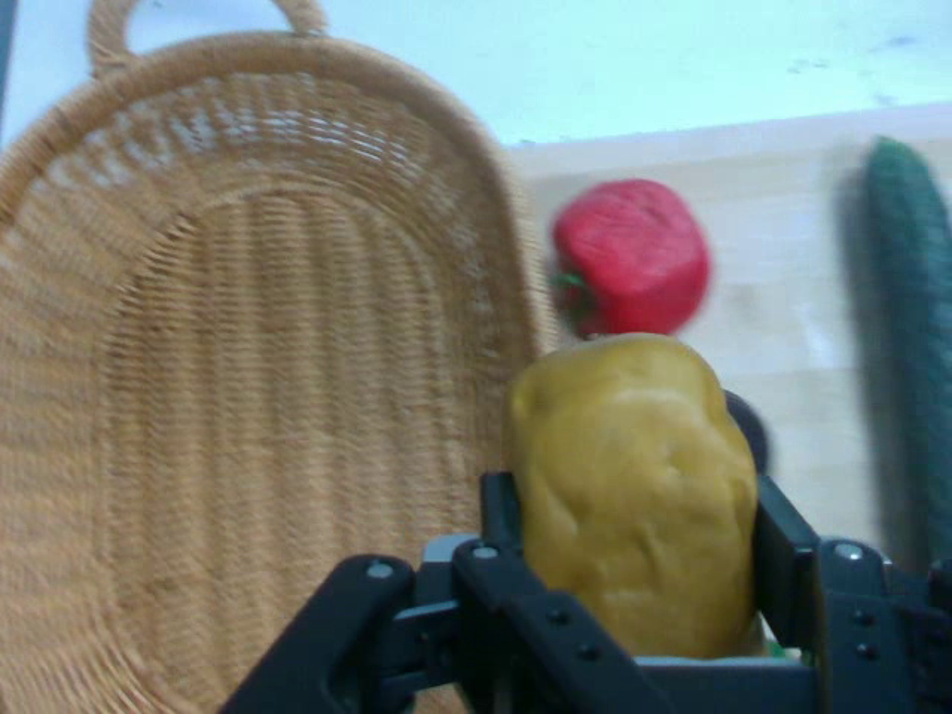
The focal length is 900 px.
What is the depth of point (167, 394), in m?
0.444
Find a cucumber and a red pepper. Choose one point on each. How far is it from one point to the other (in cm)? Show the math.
Cucumber: at (911, 329), depth ≈ 41.4 cm
Red pepper: at (632, 258), depth ≈ 39.5 cm
Gap across the image ≈ 13.3 cm
Depth gap = 41.4 - 39.5 = 1.9 cm
Distance = sqrt(gap across the image^2 + depth gap^2) = sqrt(13.3^2 + 1.9^2) = 13.4 cm
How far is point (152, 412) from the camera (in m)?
0.441
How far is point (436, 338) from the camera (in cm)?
44.6
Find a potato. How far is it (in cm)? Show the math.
Location: (632, 482)
Opposite edges: (520, 499), (757, 495)
Apparent size = sqrt((757 - 520)^2 + (499 - 495)^2) = 237 px
True size ≈ 4.2 cm
Depth = focal length * true size / apparent size = 900 * 4.2 / 237 = 15.9 cm
